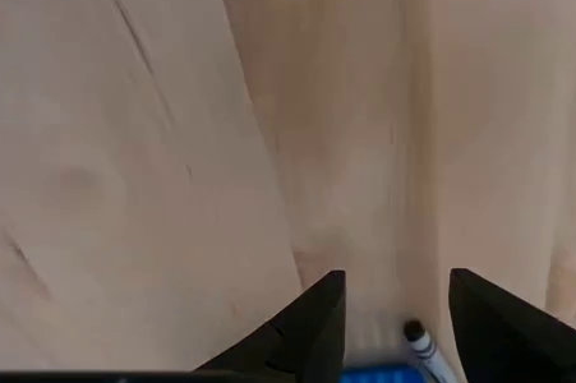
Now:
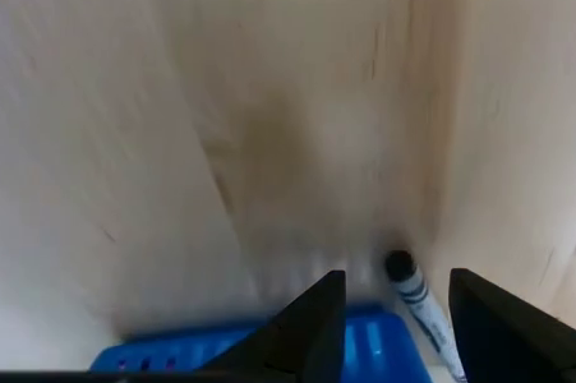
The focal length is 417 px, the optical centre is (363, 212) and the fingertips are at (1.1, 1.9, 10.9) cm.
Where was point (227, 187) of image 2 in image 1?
[304, 276]
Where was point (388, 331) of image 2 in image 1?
[408, 380]
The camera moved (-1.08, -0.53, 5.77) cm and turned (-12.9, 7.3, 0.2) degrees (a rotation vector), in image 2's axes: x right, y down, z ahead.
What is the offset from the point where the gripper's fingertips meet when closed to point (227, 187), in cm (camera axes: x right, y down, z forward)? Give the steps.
Match in image 1: (304, 276)
Lens distortion: small
With the camera's turn undone = (304, 276) rotated by (12.9, -7.3, -0.2) degrees = (249, 182)
Disparity in x = 249 - 227 = 22 px
Pixels from centre = 249 - 363 = -114 px
Depth = (focal length * move right - pixels from centre * move ahead) / disparity = (417 * (-1.08) - (-114) * 5.77) / 22 = (-450.36 - (-657.78)) / 22 = 207.42 / 22 = 9.4 cm
Right of the camera = (x - centre x) * depth / focal length = (227 - 363) * 9.4 / 417 = -3.1 cm
Down from the camera = (y - centre y) * depth / focal length = (187 - 212) * 9.4 / 417 = -0.6 cm
Offset = (right, down, depth) - fingertips = (-3.1, -0.6, 9.4) - (1.1, 1.9, 10.9) = (-4.2, -2.5, -1.5) cm
Between the fingers? no
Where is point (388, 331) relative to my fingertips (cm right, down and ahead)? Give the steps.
Match in image 1: (408, 380)
Lens distortion: small
With the camera's turn undone = (408, 380) rotated by (12.9, -7.3, -0.2) degrees = (354, 278)
Disparity in y = 278 - 331 = -53 px
Pixels from centre = 278 - 212 = 66 px
Depth = (focal length * move down - pixels from centre * move ahead) / disparity = (417 * (-0.53) - 66 * 5.77) / (-53) = (-221.01 - 380.82) / (-53) = -601.83 / (-53) = 11.4 cm
Right of the camera = (x - centre x) * depth / focal length = (388 - 363) * 11.4 / 417 = 0.7 cm
Down from the camera = (y - centre y) * depth / focal length = (331 - 212) * 11.4 / 417 = 3.3 cm
Offset = (right, down, depth) - fingertips = (0.7, 3.3, 11.4) - (1.1, 1.9, 10.9) = (-0.4, 1.4, 0.5) cm
Between the fingers? maybe
